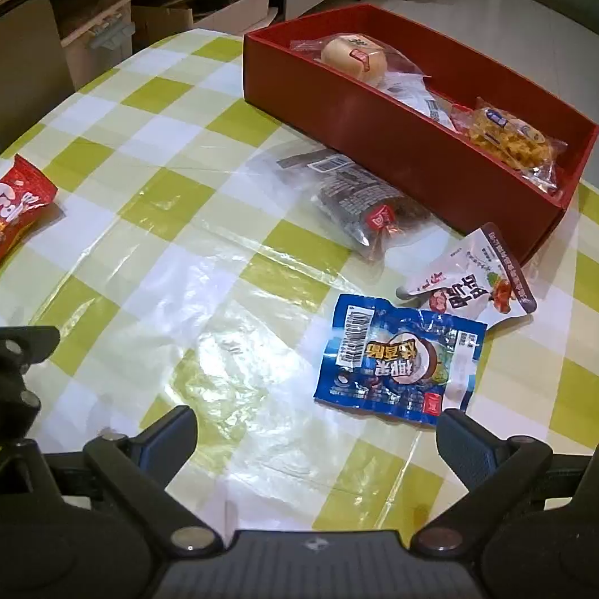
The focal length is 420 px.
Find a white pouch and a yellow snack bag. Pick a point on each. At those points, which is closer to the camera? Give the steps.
White pouch: at (474, 282), depth ≈ 25.8 cm
Yellow snack bag: at (511, 141), depth ≈ 30.4 cm
Compare the depths: 25.8 < 30.4
Closer to the camera: white pouch
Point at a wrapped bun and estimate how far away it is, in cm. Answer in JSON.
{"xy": [355, 56], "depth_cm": 30.3}
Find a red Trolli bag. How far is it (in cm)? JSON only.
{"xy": [1, 214], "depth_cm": 25.5}
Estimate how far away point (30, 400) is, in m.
0.105
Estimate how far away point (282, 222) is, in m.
0.287
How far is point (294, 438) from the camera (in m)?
0.222
